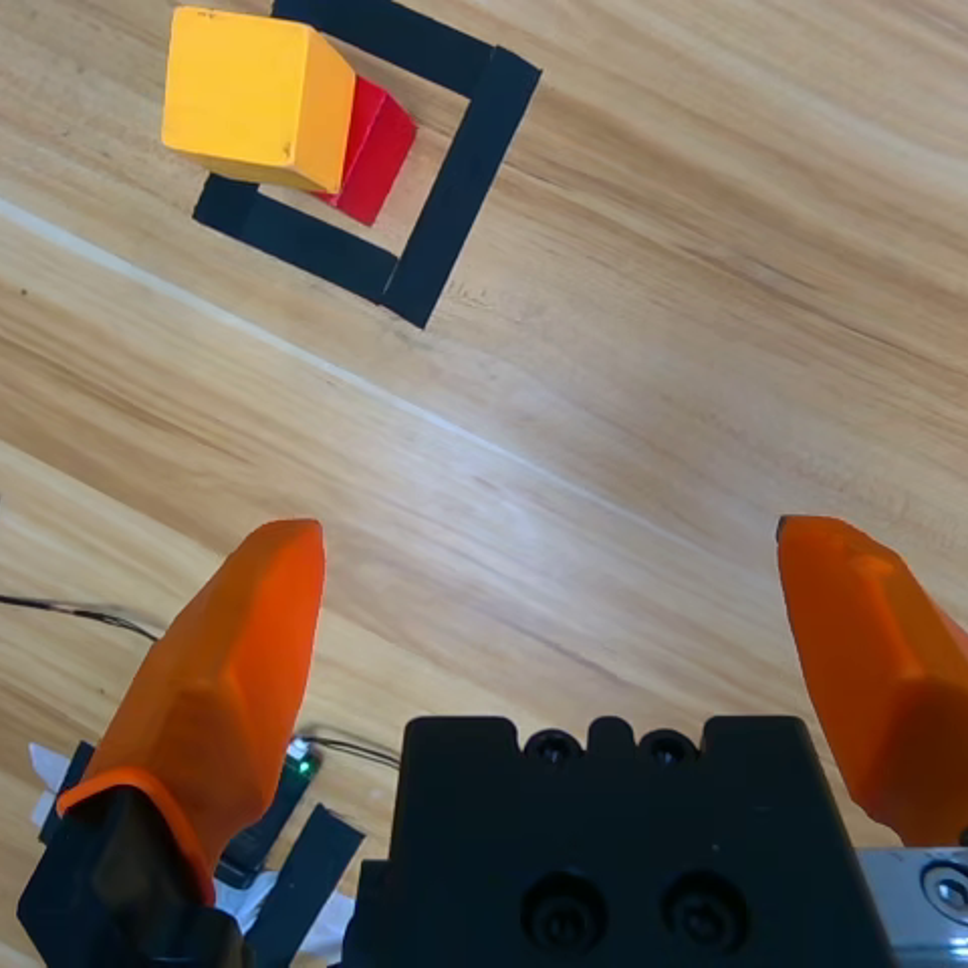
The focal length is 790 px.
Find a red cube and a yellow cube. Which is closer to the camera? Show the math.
Red cube: at (384, 132), depth ≈ 26.4 cm
Yellow cube: at (259, 85), depth ≈ 21.6 cm
Depths: 21.6 < 26.4
Closer: yellow cube
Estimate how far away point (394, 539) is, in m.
0.317
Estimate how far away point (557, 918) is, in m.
0.068
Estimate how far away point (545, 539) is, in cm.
31.0
